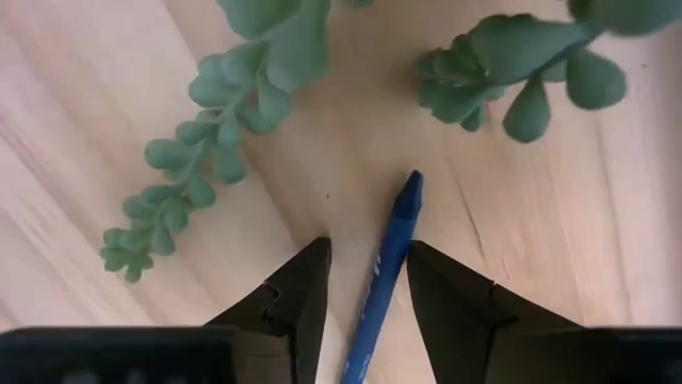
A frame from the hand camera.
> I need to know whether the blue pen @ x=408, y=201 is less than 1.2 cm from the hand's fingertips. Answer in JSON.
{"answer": false}
